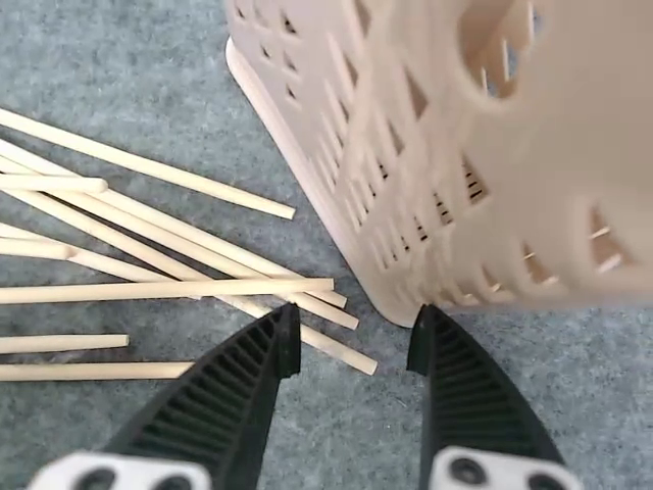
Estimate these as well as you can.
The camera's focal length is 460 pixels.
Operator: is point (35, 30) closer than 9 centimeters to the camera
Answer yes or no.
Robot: No
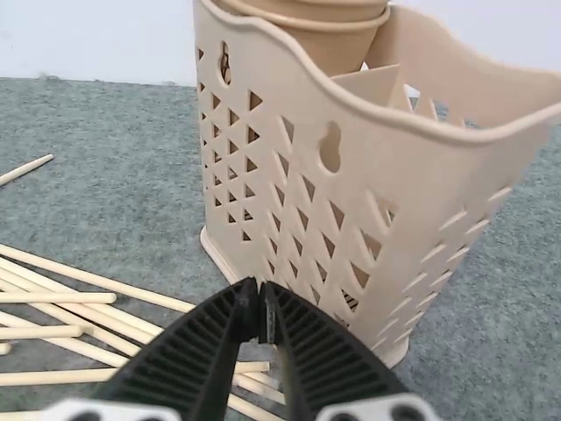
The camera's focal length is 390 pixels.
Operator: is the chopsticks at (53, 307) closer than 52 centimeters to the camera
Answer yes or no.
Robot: Yes
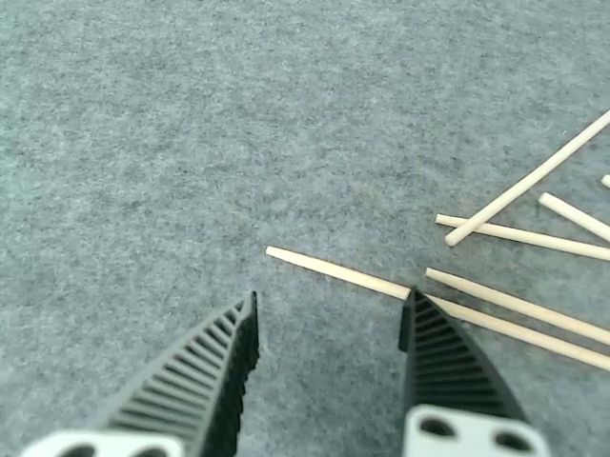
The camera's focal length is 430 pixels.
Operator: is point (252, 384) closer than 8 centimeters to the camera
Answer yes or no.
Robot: No
